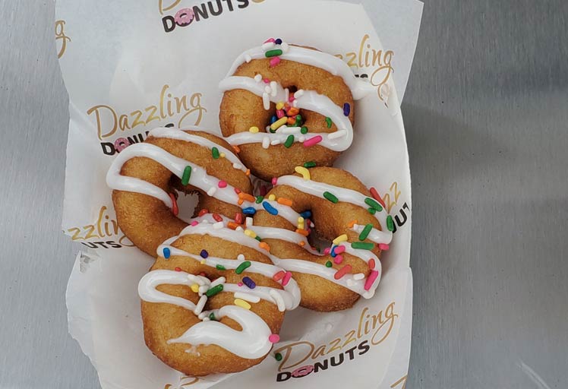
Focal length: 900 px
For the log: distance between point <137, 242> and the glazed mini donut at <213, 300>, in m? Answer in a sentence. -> The vector from point <137, 242> to the glazed mini donut at <213, 300> has a length of 0.044m.
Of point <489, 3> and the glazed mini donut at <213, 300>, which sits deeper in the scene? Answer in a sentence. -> Depth comparison of point <489, 3> and the glazed mini donut at <213, 300>: the farther is point <489, 3>.
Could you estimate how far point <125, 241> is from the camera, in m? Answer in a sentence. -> Point <125, 241> has a depth from the camera of 0.362m.
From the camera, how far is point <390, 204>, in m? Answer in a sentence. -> The distance between the camera and point <390, 204> comes out to 0.356m.
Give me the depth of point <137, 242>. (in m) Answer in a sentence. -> The distance between the camera and point <137, 242> comes out to 0.357m.
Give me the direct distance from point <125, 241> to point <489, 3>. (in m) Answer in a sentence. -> Going straight from point <125, 241> to point <489, 3> covers 0.206m.
